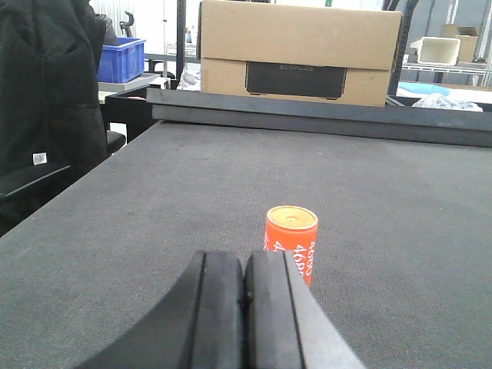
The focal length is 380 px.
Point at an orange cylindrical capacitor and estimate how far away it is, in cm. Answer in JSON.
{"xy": [291, 243], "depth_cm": 32.5}
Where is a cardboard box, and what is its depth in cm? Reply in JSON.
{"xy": [300, 50], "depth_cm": 93.6}
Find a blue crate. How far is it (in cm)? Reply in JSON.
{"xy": [121, 58], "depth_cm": 138.4}
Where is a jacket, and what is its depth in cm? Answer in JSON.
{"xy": [47, 99], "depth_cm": 92.0}
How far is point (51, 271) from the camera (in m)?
0.376
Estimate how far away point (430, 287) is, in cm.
39.3
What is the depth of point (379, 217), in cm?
54.1
